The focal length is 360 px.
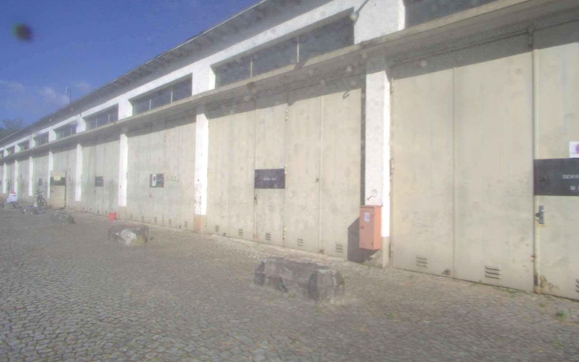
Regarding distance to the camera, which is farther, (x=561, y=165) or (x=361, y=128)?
(x=361, y=128)

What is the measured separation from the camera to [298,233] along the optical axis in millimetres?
7979

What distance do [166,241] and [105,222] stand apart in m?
5.86

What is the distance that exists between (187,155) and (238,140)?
8.75ft

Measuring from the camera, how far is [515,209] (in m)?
5.05

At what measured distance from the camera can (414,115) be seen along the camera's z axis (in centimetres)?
614

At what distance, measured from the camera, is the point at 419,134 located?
6.08 meters

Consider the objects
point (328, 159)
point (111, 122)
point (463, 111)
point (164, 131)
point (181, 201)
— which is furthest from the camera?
point (111, 122)

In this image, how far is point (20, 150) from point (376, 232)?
35.8 m

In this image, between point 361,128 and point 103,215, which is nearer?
point 361,128

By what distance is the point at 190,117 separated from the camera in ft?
37.5

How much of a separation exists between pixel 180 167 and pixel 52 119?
52.4 feet

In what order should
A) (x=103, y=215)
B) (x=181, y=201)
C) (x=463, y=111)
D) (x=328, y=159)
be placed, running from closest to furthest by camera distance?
(x=463, y=111) → (x=328, y=159) → (x=181, y=201) → (x=103, y=215)

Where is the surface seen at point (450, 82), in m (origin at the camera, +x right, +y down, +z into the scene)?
(2.61, -1.54, 5.73)

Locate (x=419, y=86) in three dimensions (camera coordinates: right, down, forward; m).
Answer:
(2.25, -1.56, 6.08)

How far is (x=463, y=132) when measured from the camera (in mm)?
5576

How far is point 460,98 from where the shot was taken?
5.59 meters

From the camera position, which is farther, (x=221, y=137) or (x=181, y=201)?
(x=181, y=201)

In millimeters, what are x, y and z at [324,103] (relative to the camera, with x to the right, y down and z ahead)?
(742, -1586, 7559)

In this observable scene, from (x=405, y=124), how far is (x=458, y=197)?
59.2 inches

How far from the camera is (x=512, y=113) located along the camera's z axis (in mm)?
5111

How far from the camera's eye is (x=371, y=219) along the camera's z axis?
6.24 metres

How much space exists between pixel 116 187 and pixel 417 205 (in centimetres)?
1367
